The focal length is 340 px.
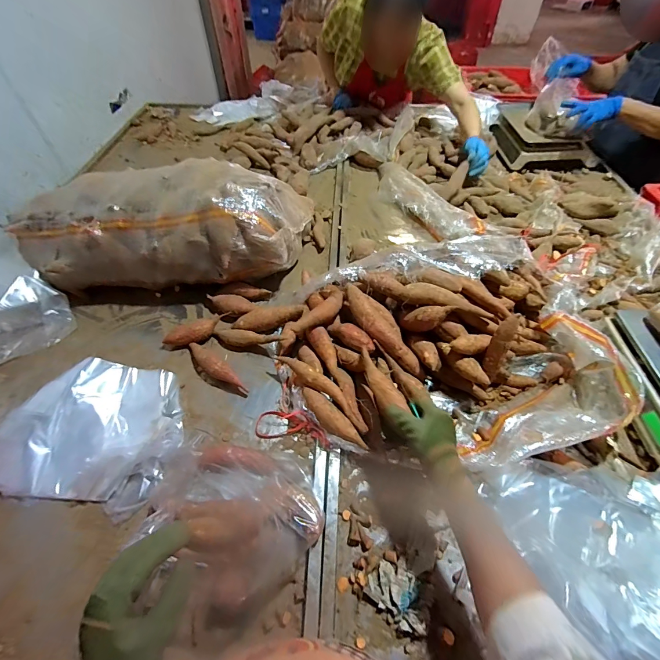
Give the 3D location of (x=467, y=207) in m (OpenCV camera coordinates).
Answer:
(0.433, -0.385, 1.069)

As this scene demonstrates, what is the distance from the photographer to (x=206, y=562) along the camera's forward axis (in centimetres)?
49.2

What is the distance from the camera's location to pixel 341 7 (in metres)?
1.180

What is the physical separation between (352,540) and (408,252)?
0.579 metres

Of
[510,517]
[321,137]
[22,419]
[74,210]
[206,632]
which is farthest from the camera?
[321,137]

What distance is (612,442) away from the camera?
0.642 metres

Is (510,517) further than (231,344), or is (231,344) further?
(231,344)

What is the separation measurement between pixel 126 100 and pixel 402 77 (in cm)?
117.6

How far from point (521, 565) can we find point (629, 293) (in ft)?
2.492

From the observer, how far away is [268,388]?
70.3 centimetres

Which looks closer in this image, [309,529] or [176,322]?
[309,529]

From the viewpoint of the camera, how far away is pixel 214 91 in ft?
7.294

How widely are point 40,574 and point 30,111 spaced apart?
4.060 ft

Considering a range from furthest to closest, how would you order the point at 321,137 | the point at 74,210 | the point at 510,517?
the point at 321,137 > the point at 74,210 > the point at 510,517

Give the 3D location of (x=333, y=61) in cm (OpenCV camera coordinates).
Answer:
(1.3, -107.3, 136.1)

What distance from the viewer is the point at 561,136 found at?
1.168 meters

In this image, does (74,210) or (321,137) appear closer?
(74,210)

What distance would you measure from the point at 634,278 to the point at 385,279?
64.9 cm

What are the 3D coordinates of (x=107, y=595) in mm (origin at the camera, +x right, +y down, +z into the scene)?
(-215, 257, 329)

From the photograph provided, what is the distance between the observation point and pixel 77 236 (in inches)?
29.69

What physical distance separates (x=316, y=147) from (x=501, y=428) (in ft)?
3.780

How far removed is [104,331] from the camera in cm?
80.7

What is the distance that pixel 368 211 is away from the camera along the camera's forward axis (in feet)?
3.649
